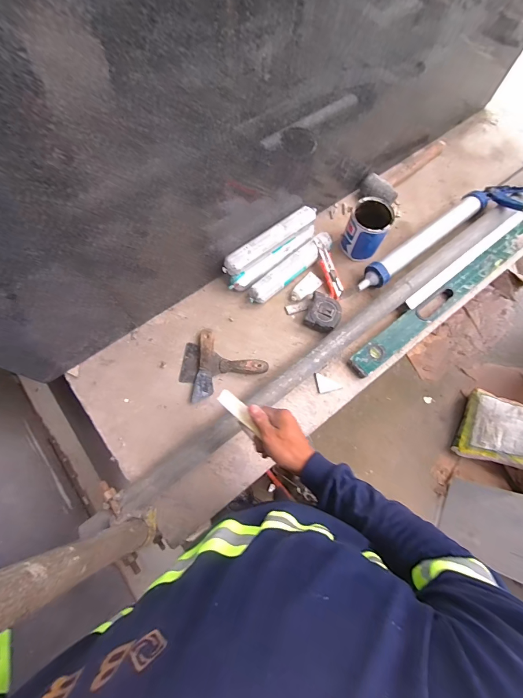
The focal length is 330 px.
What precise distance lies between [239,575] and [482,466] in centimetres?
152.6

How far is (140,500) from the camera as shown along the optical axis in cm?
66.6

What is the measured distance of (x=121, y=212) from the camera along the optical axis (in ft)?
1.688

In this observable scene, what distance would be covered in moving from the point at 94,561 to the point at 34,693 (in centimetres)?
19.6

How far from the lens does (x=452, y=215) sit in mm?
918

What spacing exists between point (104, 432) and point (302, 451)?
18.55 inches

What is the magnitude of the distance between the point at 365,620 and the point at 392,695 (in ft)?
0.127

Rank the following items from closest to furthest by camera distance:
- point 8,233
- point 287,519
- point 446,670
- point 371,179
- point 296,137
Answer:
point 446,670 → point 287,519 → point 8,233 → point 296,137 → point 371,179

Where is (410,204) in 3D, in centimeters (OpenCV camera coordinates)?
(44.1, -42.7, 98.0)

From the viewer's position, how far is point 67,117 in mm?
368

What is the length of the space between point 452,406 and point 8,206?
1738 mm

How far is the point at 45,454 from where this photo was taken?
1.000 metres

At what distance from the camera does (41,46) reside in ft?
1.021

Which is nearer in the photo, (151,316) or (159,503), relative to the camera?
(159,503)

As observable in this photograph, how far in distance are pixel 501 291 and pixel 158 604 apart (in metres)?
2.112

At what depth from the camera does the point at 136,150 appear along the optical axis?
1.475ft

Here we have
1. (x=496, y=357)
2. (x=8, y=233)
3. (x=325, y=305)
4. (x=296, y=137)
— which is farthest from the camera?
(x=496, y=357)

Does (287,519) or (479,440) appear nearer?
(287,519)

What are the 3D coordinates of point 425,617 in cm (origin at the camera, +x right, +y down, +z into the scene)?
(10.3, 16.8, 20.8)

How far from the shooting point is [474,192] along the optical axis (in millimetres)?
936

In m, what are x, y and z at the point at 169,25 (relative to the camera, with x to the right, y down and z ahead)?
(-0.101, -0.353, 0.362)

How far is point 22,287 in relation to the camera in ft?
1.676

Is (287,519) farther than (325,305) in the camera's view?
No
